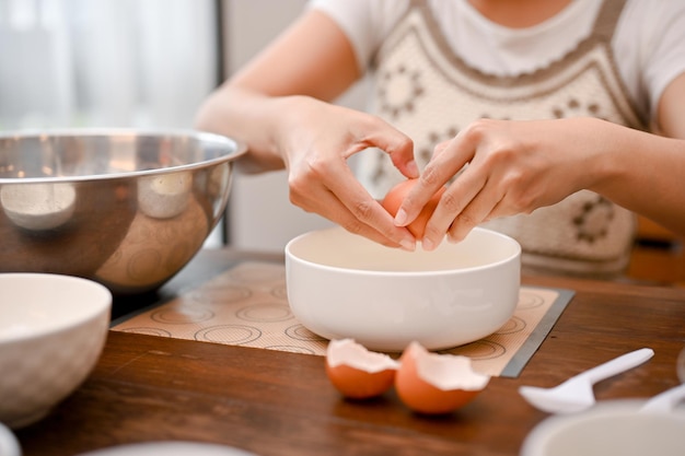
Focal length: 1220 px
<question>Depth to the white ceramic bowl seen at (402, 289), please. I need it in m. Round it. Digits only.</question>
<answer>0.76</answer>
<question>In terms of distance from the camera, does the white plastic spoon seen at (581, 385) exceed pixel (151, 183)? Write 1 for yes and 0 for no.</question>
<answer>0</answer>
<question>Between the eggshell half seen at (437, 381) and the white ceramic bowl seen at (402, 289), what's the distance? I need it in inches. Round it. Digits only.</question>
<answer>3</answer>
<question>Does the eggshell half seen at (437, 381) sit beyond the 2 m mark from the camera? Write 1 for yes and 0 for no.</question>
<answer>0</answer>
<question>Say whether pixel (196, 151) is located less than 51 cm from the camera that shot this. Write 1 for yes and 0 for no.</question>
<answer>0</answer>
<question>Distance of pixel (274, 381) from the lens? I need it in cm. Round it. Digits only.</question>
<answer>75</answer>
